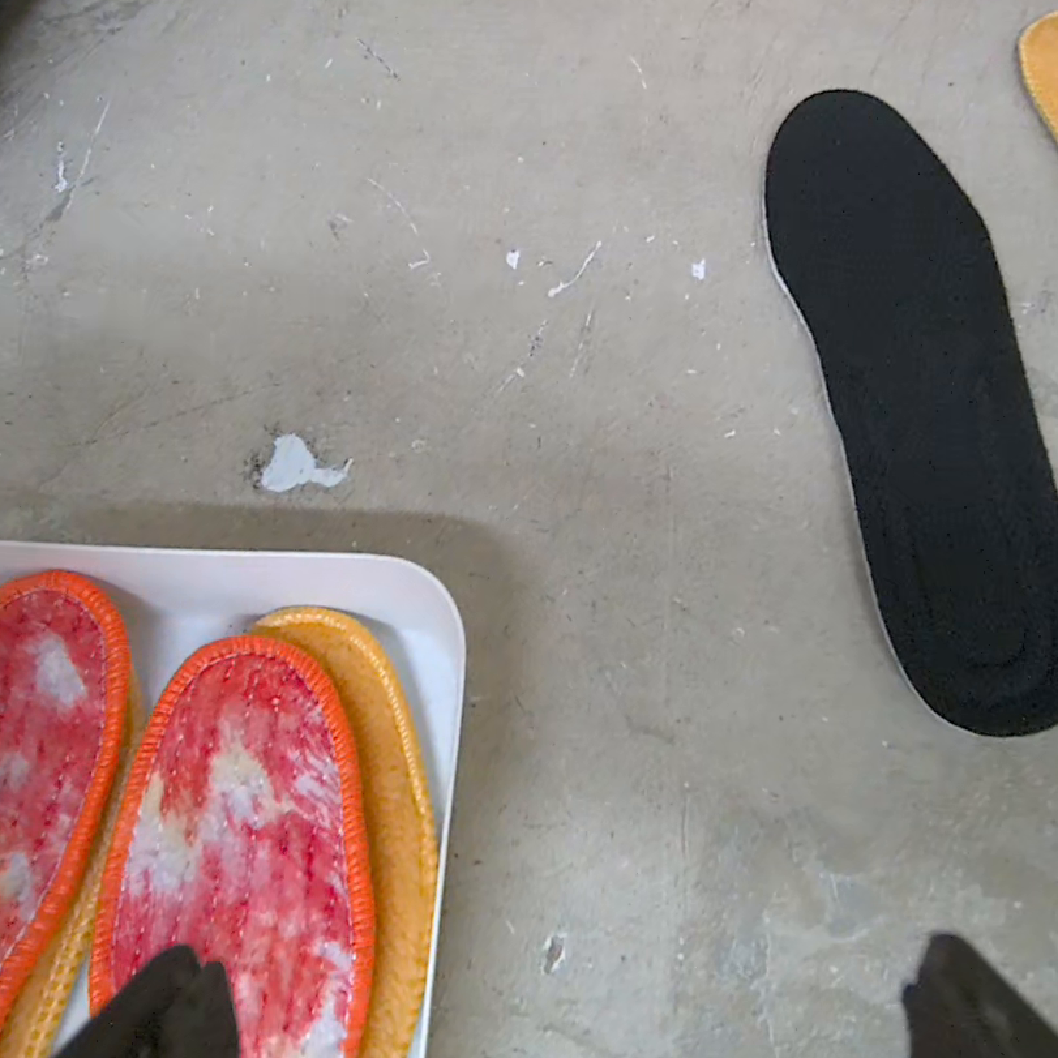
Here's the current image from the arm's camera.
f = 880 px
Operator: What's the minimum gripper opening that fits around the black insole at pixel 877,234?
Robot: ~66 millimeters
